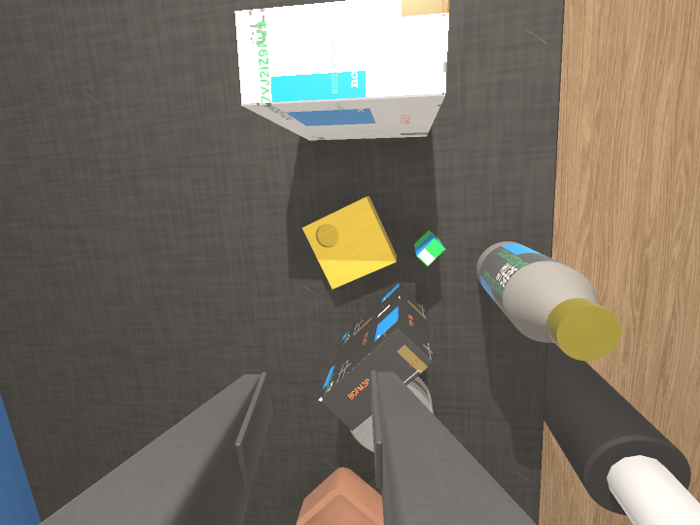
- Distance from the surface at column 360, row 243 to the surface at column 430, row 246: 2.6 inches
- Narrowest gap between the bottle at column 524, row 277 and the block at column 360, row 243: 2.9 inches
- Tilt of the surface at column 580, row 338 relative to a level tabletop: 0°
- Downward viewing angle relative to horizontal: 75°
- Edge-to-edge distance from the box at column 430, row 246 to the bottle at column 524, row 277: 1.7 inches
